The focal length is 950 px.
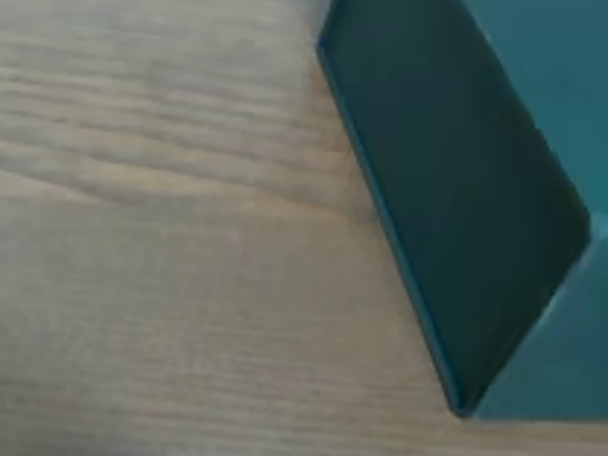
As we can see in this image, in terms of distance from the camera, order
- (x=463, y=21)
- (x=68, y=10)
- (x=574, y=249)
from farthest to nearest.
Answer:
1. (x=68, y=10)
2. (x=463, y=21)
3. (x=574, y=249)

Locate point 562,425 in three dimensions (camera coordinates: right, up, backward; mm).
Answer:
(73, -58, -309)

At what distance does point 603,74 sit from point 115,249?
5.93 inches

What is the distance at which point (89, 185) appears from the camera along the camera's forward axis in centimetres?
32.0

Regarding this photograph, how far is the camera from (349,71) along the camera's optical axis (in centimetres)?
37.7

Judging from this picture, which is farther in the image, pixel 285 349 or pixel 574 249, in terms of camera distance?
pixel 285 349

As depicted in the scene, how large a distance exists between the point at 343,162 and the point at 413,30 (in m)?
0.061

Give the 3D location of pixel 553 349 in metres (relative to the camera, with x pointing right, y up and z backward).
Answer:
(0.063, -0.032, -0.273)

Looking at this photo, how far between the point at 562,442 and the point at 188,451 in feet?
0.369

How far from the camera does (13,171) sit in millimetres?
315

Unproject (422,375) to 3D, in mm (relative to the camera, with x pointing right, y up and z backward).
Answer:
(34, -44, -306)

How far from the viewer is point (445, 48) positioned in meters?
0.306

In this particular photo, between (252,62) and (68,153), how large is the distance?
0.100 metres

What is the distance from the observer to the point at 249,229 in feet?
1.078

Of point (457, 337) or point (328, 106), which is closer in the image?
point (457, 337)

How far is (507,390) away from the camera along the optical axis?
285mm

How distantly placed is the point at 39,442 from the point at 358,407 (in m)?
0.094

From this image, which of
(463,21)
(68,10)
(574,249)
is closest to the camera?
(574,249)

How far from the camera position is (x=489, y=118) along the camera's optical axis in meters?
0.282

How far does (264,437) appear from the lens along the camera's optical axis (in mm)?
273

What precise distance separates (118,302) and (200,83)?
4.71 inches

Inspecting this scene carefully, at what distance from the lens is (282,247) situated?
32.6 centimetres
